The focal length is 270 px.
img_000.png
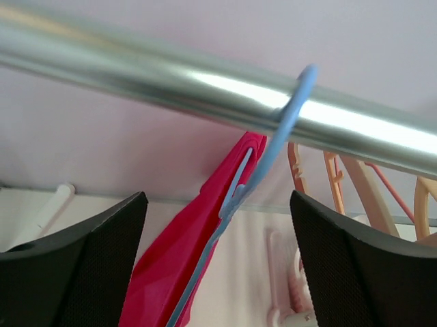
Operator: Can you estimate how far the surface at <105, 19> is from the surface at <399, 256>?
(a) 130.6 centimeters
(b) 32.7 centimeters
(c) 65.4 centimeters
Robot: b
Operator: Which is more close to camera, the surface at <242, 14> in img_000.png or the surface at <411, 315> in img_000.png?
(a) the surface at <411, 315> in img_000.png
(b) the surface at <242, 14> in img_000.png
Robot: a
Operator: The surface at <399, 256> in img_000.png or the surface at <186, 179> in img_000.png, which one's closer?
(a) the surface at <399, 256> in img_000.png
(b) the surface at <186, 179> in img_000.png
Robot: a
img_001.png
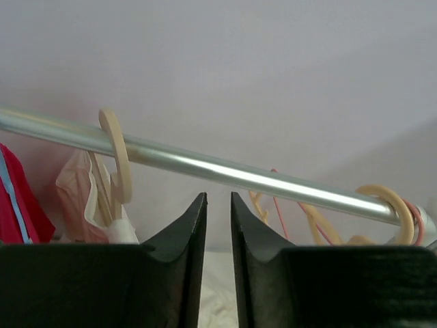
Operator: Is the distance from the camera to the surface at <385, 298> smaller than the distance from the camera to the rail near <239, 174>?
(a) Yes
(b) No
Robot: a
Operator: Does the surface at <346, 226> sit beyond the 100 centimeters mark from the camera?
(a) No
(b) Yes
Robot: a
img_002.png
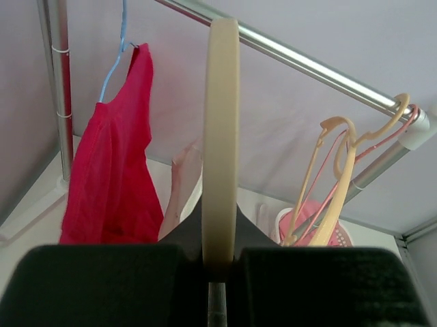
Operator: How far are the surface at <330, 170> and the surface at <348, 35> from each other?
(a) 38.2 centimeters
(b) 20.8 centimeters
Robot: a
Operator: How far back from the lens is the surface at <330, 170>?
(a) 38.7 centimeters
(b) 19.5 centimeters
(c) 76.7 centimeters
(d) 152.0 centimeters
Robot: c
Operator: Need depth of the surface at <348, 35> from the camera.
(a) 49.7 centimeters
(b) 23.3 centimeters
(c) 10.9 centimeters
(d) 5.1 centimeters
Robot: a
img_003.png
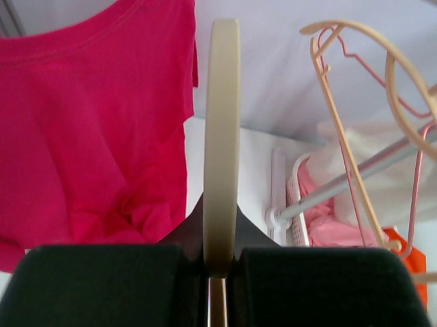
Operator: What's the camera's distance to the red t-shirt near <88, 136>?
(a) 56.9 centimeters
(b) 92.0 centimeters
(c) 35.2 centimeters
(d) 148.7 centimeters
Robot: c
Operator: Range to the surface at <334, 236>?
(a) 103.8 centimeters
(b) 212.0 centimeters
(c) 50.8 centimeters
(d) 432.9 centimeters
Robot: c
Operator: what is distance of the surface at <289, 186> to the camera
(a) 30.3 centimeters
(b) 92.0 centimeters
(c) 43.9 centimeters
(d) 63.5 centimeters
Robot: d
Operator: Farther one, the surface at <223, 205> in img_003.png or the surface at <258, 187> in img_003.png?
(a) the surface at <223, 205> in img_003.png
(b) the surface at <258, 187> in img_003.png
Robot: b
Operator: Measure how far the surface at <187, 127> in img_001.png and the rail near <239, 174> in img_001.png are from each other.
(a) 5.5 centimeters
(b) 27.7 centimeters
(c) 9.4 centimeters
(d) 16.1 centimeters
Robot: b
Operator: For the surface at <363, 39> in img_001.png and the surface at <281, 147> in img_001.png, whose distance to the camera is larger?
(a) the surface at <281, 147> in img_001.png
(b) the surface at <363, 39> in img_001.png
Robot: a
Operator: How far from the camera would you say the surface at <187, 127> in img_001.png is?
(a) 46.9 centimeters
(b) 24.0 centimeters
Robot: a
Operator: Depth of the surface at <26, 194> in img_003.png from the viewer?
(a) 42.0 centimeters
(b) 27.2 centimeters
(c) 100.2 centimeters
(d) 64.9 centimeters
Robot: b
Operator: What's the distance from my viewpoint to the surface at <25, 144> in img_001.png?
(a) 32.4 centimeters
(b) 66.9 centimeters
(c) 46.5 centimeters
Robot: c
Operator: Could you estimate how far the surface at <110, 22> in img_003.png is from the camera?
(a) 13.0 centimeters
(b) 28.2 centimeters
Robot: b
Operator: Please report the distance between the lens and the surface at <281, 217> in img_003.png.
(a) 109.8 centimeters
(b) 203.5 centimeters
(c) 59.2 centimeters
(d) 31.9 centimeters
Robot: c
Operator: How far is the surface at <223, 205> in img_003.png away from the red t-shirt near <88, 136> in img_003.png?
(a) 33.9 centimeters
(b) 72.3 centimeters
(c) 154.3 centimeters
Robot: a
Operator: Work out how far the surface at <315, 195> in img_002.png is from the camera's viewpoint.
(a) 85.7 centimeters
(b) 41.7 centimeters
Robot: a
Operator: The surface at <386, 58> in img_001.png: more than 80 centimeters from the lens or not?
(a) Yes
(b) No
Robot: b
